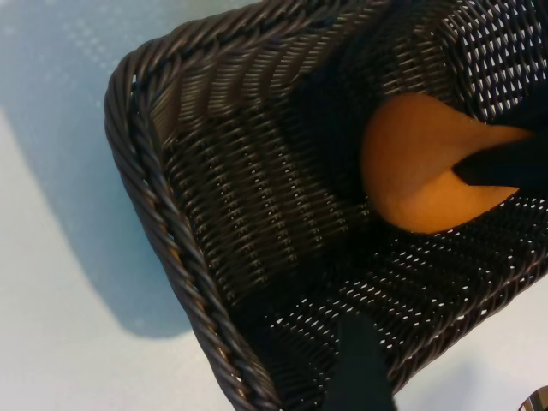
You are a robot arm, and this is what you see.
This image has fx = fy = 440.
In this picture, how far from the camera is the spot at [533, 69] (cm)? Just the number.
35.2
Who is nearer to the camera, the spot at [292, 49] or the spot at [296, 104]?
spot at [292, 49]
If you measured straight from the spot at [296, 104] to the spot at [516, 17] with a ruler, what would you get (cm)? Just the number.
18.5
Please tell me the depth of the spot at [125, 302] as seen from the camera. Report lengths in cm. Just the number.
27.9
